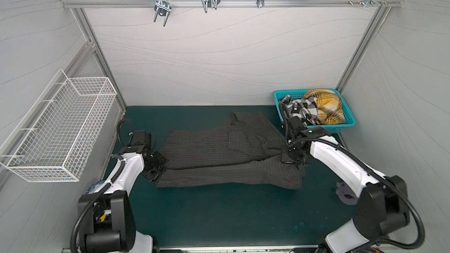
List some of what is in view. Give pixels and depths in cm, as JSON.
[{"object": "yellow plaid shirt", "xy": [330, 111], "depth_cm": 110.1}]
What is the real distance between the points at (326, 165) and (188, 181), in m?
0.55
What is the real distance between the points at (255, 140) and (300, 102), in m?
0.31
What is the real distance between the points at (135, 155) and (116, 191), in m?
0.16
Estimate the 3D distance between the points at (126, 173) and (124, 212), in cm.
11.5
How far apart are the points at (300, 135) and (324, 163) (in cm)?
10.3
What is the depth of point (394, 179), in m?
0.47
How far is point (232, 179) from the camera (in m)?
0.91
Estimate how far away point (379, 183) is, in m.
0.47
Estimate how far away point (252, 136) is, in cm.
108.8
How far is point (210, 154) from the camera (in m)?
1.03
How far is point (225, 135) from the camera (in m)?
1.10
